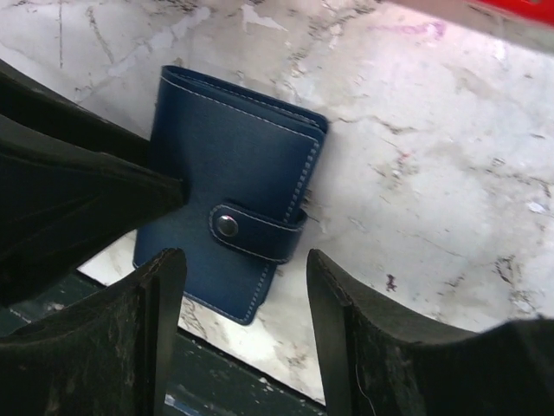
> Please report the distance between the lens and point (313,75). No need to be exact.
Roughly 152 mm
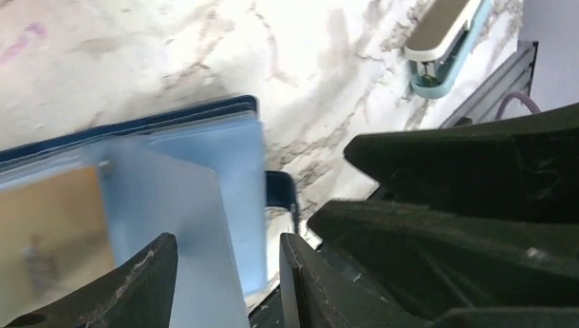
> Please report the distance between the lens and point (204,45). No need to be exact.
Roughly 186 mm
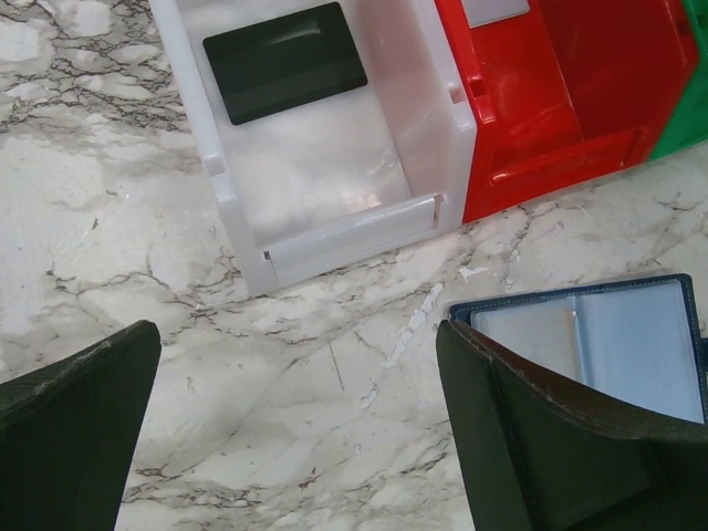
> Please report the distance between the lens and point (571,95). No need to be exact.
Roughly 313 mm
